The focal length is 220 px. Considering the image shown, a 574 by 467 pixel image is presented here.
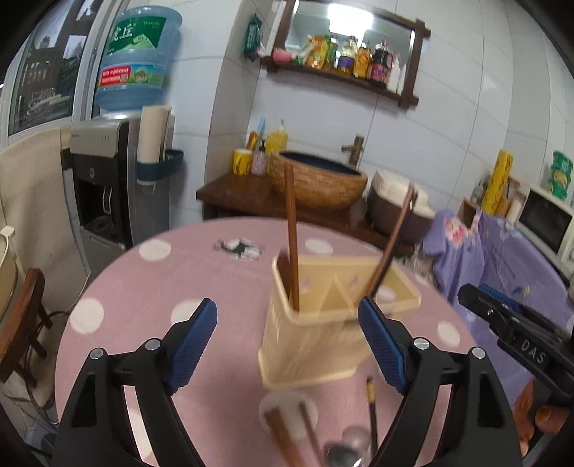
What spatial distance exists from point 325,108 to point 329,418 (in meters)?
1.132

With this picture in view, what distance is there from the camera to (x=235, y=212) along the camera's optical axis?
754mm

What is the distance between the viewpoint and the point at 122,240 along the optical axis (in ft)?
1.970

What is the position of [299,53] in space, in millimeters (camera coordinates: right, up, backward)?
(57, 846, -728)

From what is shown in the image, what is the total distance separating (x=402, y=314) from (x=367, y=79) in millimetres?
993

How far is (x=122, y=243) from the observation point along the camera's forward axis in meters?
0.606

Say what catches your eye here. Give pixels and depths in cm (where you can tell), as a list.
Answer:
- beige utensil holder (316,319): 15.0 cm
- pink dotted table (179,272): 36.5 cm
- brown chopstick (290,230): 18.8 cm
- water dispenser (107,172)

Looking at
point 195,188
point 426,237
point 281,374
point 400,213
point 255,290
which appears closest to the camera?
point 281,374

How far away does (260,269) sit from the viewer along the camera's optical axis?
0.430m

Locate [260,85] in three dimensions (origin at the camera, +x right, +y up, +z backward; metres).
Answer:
(-0.134, 0.782, -0.903)

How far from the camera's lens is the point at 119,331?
22.8 centimetres

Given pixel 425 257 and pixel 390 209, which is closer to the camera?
pixel 390 209

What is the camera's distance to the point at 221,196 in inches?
27.95

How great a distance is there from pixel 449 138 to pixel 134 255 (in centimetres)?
141.2

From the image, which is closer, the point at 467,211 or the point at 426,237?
the point at 426,237

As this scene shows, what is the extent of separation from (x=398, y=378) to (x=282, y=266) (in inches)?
5.62

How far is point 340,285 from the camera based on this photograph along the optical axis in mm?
230

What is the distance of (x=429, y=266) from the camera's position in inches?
27.53
